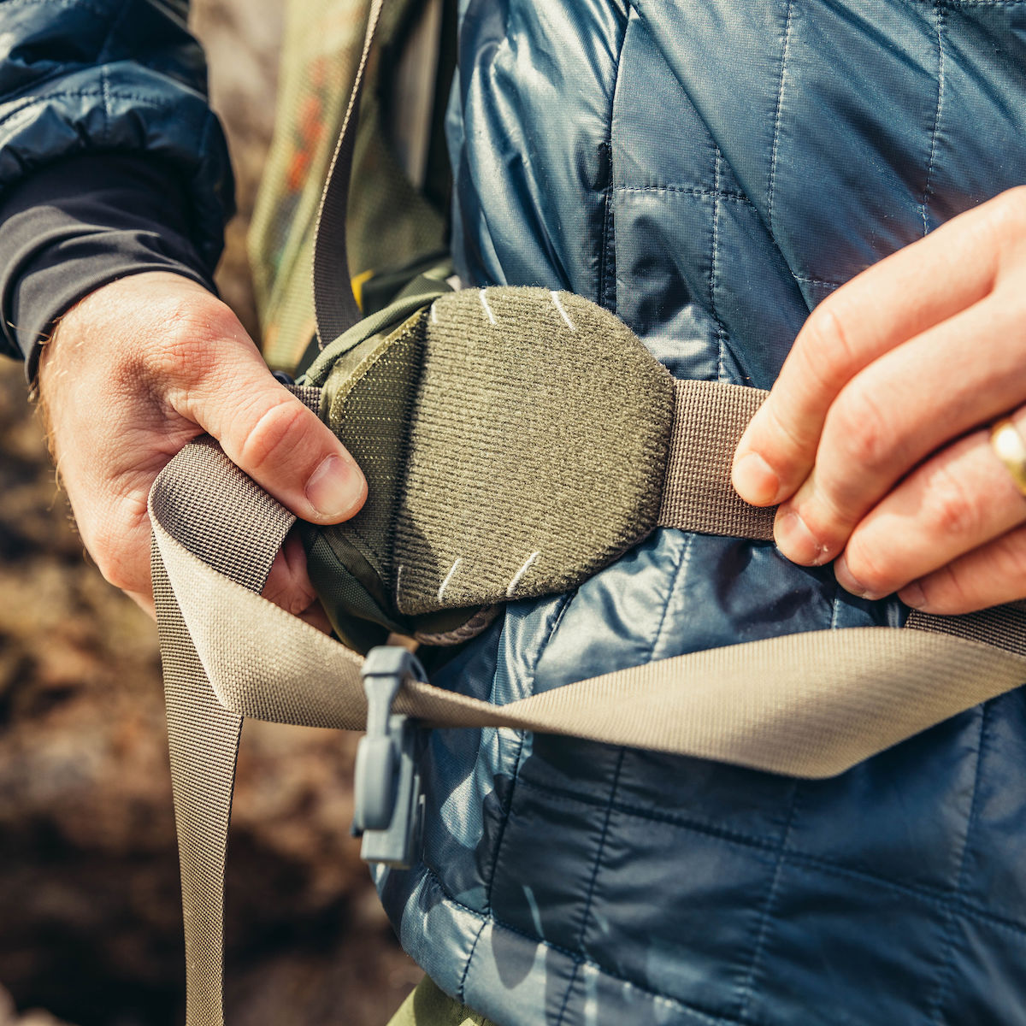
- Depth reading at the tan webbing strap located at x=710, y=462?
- Its depth is about 11.0 inches.
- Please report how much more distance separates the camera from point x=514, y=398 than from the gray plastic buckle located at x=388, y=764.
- Looks like 2.0 inches.
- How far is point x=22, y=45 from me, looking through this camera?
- 13.3 inches from the camera.
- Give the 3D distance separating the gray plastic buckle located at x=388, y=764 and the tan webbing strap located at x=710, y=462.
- About 4.6 inches.
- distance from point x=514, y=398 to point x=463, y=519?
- ~1.5 inches
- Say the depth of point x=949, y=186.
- Roughly 10.4 inches.
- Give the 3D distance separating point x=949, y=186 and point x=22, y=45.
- About 11.3 inches, straight-line.
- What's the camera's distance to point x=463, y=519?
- 11.6 inches, roughly.
